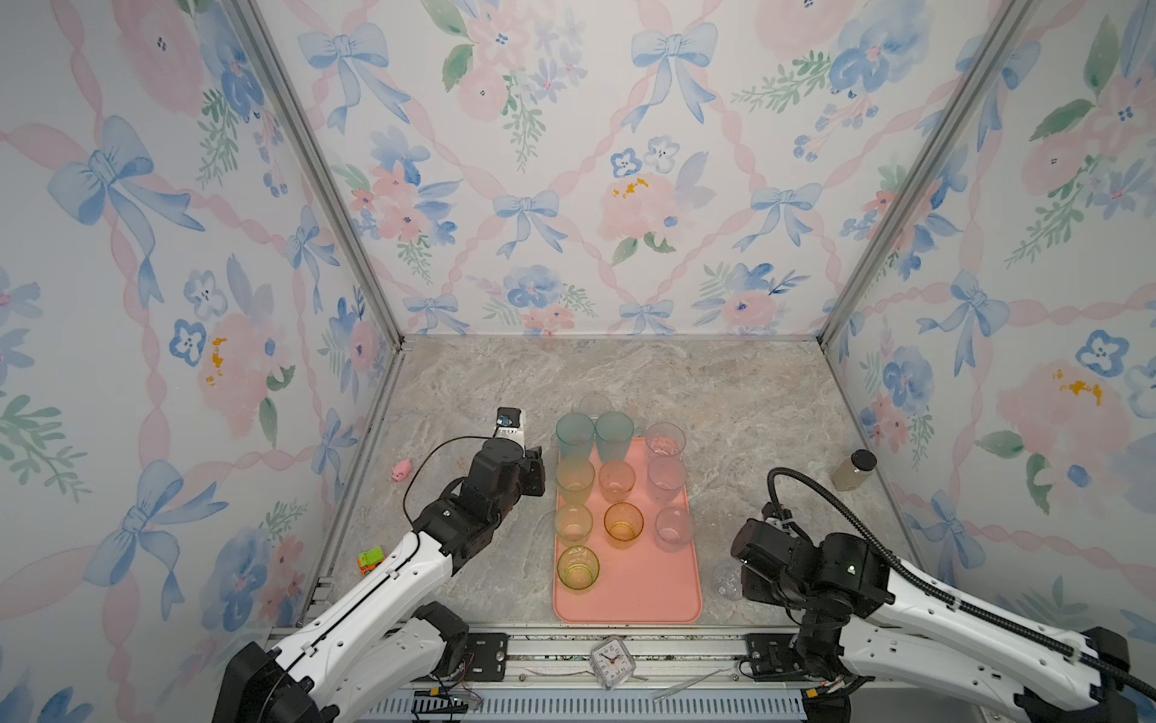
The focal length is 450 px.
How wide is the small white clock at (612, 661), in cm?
7.2
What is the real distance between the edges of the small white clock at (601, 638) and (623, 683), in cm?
7.2
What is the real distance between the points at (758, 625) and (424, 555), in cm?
61.0
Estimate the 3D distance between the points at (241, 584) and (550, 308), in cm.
85.0
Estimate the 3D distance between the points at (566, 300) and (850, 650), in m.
0.924
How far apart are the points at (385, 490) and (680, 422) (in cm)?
67.7
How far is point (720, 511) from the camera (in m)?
0.930
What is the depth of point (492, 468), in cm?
57.6
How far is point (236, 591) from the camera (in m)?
0.697
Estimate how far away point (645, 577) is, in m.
0.835
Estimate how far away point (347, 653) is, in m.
0.435
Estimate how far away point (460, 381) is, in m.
1.150
